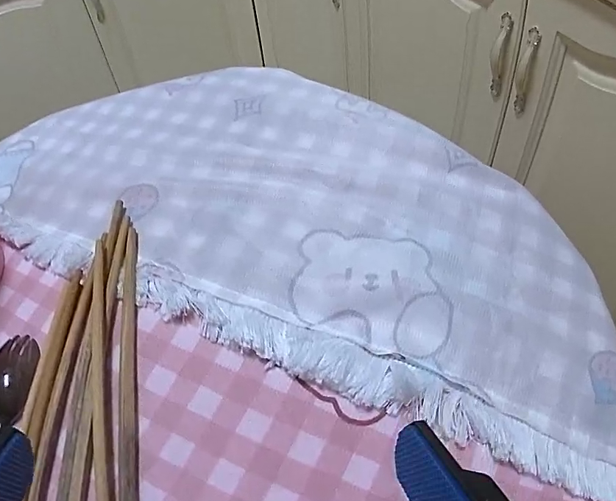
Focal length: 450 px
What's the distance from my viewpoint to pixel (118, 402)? It's 18.0 centimeters away.
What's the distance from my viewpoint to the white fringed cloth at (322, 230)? It's 23.7 centimeters away.
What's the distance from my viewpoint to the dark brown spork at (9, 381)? It's 18.6 centimeters away.
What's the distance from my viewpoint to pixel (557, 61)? It's 50.3 centimeters away.
